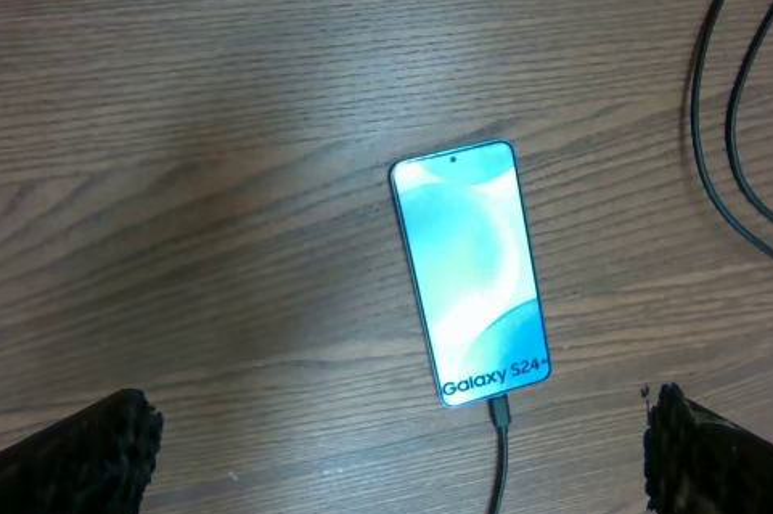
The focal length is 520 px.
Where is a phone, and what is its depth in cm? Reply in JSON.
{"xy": [455, 185], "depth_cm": 30.5}
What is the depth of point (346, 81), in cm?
29.3
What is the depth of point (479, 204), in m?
0.310
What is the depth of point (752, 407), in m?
0.383
